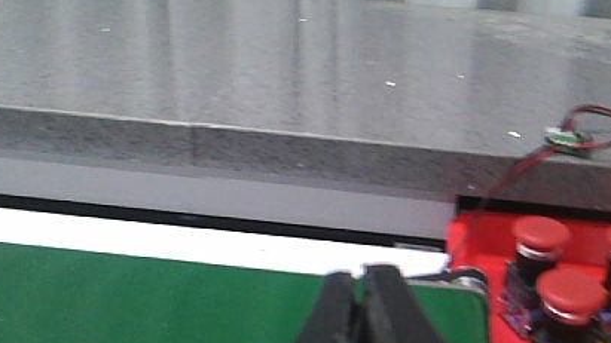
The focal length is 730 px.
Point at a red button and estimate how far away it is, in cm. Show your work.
Location: (540, 232)
Edge pixels: (513, 233), (568, 233)
Apparent size = 568 - 513 = 55 px
Real size ~ 3.6 cm
Distance from the camera = focal length * real size / apparent size = 730 * 3.6 / 55 = 47.8 cm
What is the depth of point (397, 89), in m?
0.708
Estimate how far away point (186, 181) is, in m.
0.619
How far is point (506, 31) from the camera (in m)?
0.998
